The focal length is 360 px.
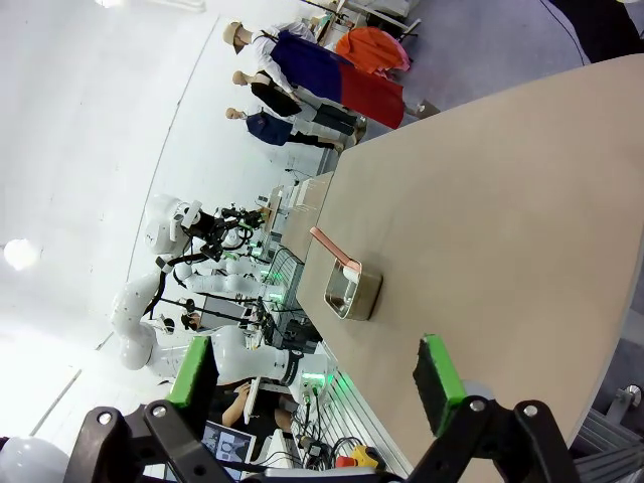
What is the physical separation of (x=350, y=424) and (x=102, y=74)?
5141mm

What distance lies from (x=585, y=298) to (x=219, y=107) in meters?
4.88

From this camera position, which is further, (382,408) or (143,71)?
(143,71)

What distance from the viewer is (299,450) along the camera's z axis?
3.981ft

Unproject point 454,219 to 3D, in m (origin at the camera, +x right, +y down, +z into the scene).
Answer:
(0.214, -0.045, 0.572)

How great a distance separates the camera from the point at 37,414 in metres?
2.41

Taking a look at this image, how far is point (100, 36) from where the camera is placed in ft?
12.40

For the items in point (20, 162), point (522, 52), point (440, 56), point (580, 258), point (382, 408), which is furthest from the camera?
point (20, 162)

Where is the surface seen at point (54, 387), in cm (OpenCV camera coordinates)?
(-284.7, 149.0, 288.4)

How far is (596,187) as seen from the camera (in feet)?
1.05

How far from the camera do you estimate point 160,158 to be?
4.36 meters

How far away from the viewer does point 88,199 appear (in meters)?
4.15

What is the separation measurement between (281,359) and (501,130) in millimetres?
986

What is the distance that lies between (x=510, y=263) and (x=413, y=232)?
0.917ft

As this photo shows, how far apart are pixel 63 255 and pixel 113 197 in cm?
111.8

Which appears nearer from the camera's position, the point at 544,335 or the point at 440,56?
the point at 544,335

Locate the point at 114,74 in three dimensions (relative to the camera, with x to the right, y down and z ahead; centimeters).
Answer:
(-284.4, -232.9, 396.2)

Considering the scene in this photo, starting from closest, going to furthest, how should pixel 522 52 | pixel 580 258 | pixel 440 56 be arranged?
1. pixel 580 258
2. pixel 522 52
3. pixel 440 56

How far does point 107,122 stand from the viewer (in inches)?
159.94

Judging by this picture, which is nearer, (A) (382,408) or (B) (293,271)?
(A) (382,408)

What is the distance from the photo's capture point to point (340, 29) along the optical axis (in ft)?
12.66

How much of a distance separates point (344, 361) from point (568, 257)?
1.884ft

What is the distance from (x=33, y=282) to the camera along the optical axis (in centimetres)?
400.2
